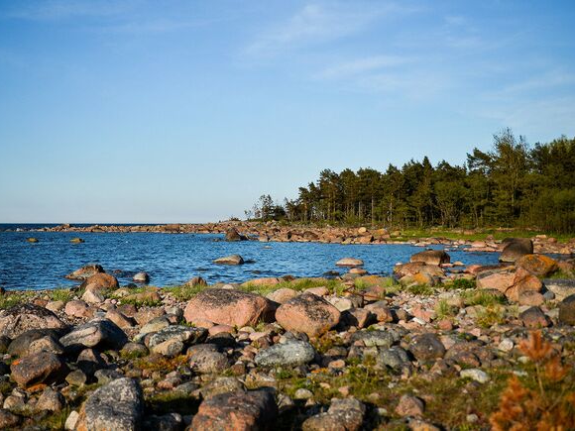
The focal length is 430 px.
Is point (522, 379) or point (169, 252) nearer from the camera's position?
point (522, 379)

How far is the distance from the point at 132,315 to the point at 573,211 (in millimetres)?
64768

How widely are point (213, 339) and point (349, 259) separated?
29.1 meters

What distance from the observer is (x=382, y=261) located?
42.5 metres

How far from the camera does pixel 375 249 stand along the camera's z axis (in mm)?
58205

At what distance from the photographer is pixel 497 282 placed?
56.0 ft

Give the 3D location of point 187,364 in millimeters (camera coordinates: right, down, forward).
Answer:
(-2322, 3461, 9827)

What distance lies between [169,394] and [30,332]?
577 centimetres

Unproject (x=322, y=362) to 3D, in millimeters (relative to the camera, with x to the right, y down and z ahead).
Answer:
(792, 3332, 9674)

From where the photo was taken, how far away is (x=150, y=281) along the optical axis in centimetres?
3031

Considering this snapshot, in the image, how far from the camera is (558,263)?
910 inches

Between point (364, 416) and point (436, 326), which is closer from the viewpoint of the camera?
point (364, 416)

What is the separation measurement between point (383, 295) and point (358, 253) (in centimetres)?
3496

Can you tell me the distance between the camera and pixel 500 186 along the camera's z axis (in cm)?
7851

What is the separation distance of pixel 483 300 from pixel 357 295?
4483 millimetres

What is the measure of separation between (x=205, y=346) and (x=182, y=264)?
3302 cm

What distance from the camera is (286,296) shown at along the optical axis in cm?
1682

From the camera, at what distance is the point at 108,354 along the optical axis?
10778 millimetres

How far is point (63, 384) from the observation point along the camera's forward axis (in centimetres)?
881

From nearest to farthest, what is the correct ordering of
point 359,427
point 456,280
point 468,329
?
1. point 359,427
2. point 468,329
3. point 456,280

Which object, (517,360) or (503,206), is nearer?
(517,360)

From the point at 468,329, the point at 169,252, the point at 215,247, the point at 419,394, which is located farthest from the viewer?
the point at 215,247

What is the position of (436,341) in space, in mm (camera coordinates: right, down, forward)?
(3421, 2897, 9874)
